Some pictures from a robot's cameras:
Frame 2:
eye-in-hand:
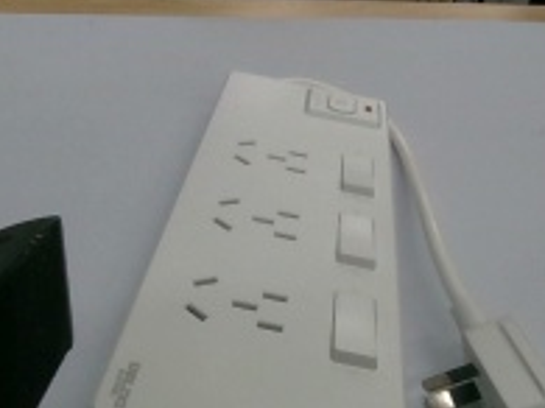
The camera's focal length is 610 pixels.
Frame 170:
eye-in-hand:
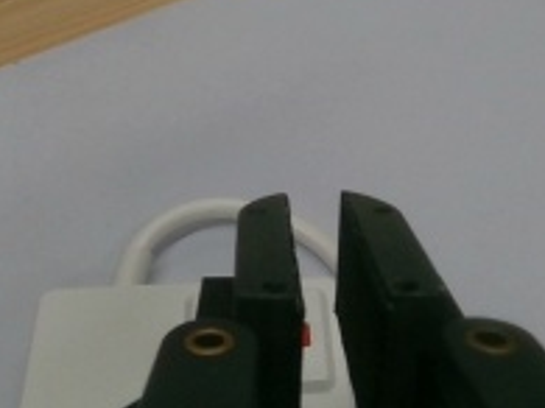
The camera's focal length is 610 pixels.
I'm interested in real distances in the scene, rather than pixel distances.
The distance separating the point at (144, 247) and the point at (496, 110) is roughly 14.7 cm.
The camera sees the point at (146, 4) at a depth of 31.7 cm.
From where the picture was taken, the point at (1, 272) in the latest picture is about 20.3 cm away.
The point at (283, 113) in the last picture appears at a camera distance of 24.3 cm.
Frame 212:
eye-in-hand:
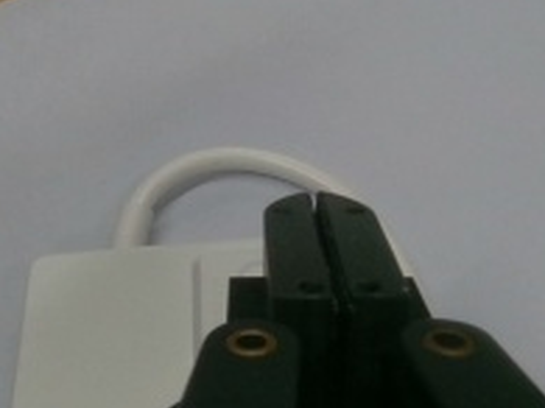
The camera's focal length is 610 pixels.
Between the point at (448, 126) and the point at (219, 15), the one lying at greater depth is the point at (219, 15).
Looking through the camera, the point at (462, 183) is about 19.0 cm away.
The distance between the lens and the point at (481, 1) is 23.0 cm.
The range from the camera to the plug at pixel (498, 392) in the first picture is 17.9 cm.
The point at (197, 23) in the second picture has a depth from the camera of 27.6 cm.
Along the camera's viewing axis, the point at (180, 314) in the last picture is 14.4 cm out.
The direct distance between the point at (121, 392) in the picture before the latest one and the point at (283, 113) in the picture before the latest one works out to 13.1 cm.
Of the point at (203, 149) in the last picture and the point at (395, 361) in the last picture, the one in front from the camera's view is the point at (395, 361) in the last picture.
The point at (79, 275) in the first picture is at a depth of 22.8 cm.
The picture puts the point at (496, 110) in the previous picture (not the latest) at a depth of 24.2 cm.
